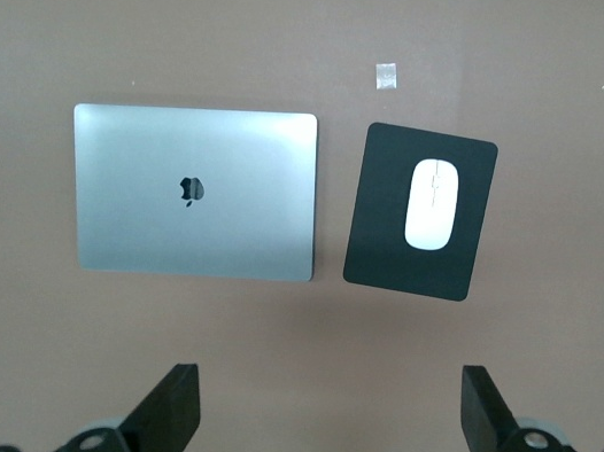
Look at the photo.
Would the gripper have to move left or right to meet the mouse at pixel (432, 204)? right
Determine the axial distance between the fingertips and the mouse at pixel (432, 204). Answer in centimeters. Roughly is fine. about 40 cm
